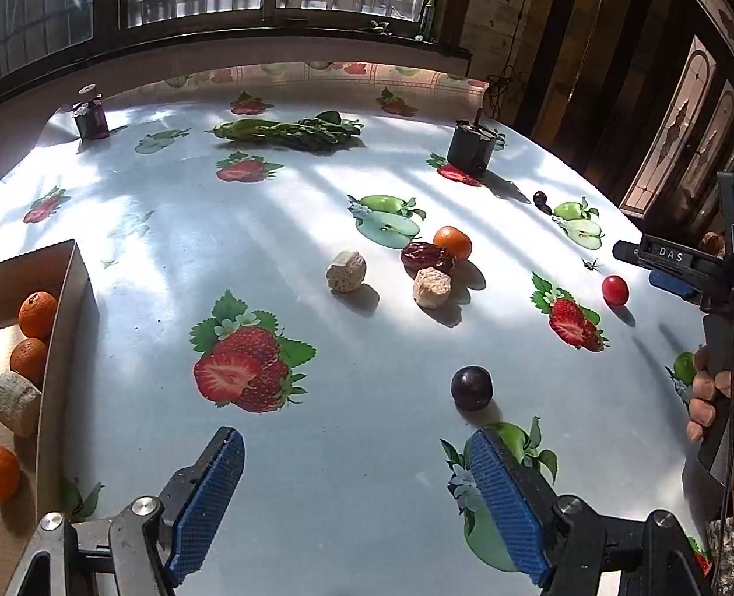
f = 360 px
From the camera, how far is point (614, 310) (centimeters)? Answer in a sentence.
The camera is separated from point (614, 310) by 30.3 centimeters.
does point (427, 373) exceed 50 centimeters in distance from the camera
no
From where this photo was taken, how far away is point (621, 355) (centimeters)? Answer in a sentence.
Relative to the camera, point (621, 355) sits at a depth of 25.9 centimeters.
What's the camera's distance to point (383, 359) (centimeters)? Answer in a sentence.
From the viewpoint of this photo, point (383, 359) is 22.1 centimeters away.
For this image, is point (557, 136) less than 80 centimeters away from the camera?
no
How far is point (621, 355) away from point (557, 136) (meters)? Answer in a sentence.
The distance from point (621, 355) to point (557, 136) is 1.224 meters.
